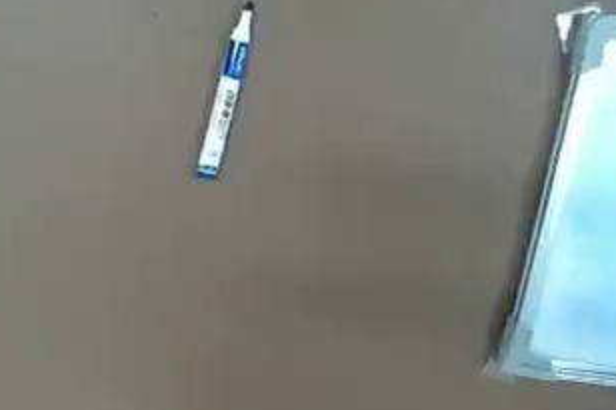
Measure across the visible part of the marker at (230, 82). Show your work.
Physical span: about 13.7 cm
Edges: (205, 179), (251, 2)
Span in pixels = sqrt((251 - 205)^2 + (179 - 2)^2) = 183 px
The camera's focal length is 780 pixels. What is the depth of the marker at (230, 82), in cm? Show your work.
Distance from the camera = focal length * physical span / span in pixels = 780 * 13.7 / 183 = 58.4 cm
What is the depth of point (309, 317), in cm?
64.1
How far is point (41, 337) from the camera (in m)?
0.64
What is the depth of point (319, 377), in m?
0.65
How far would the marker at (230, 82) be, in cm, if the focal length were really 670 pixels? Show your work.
Distance from the camera = focal length * physical span / span in pixels = 670 * 13.7 / 183 = 50.2 cm
